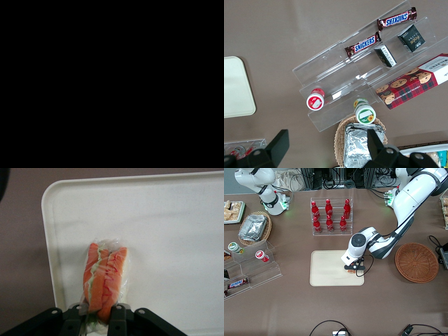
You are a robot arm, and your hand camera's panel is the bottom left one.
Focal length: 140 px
Distance between pixel [152, 319] and the sandwich seen at [103, 278] please
Use cm. No need to be exact. Number only.
Answer:
5
Is pixel [152, 319] more distant from the camera than 20 centimetres? Write 1 for yes and 0 for no.
Answer:
0
Determine whether pixel [23, 188] or the sandwich seen at [103, 278] is closer to the camera.
Answer:
sandwich seen at [103, 278]
Camera-to-pixel [100, 186] range in cm? No need to be exact. Number only.
Answer:
19
Pixel [92, 192] and pixel [94, 260]: which one is nearer to the camera?
Answer:
pixel [94, 260]
